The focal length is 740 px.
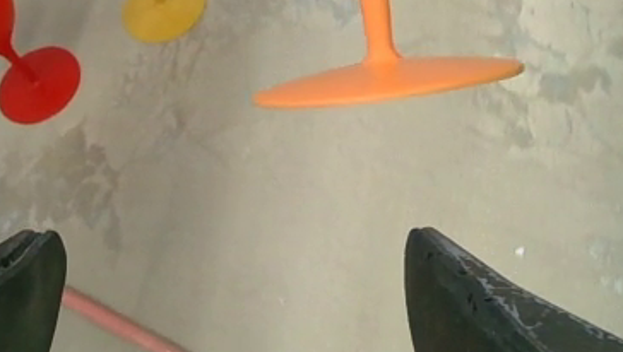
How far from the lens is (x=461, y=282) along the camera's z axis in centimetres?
11.5

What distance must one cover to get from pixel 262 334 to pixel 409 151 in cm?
15.8

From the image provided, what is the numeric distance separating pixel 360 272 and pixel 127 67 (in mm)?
257

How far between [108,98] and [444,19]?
26.8 cm

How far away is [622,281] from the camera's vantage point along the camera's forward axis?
0.451 meters

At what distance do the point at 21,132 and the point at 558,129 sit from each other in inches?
15.96

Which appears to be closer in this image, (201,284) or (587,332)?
(587,332)

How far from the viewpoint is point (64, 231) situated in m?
0.529

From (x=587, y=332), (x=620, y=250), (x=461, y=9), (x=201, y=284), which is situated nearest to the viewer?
(x=587, y=332)

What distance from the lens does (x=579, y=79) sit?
513 mm

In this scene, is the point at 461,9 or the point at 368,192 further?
the point at 461,9

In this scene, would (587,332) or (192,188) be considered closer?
(587,332)

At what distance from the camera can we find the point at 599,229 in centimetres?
46.6

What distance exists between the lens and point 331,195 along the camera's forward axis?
0.507 m

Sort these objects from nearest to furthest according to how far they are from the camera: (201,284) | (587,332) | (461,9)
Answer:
(587,332), (201,284), (461,9)

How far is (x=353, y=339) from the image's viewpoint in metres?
0.463

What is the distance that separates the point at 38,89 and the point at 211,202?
190mm

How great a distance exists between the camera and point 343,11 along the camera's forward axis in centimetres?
57.3

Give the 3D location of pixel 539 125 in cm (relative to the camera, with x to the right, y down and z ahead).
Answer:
(15.3, -3.5, 50.3)

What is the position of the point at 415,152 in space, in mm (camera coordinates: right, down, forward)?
(70, -16, 510)

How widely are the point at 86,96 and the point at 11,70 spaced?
0.080 meters

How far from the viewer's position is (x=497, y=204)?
0.485 m

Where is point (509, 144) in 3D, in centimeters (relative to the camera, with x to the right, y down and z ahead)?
(13.2, -2.2, 50.1)
